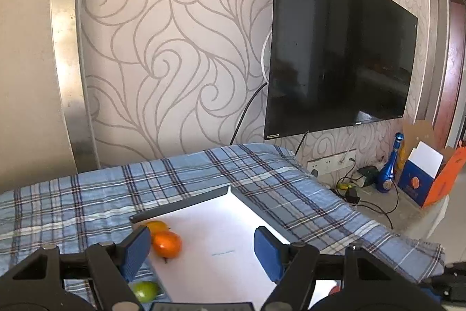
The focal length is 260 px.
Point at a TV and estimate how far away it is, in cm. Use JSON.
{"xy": [342, 43], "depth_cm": 65.3}
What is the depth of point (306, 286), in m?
0.07
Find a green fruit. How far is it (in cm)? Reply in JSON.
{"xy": [146, 290], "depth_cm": 27.4}
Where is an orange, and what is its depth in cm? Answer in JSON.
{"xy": [165, 242], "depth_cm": 32.3}
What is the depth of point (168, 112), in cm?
65.4
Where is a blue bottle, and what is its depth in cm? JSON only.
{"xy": [385, 177], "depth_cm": 104.7}
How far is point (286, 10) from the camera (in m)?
0.54
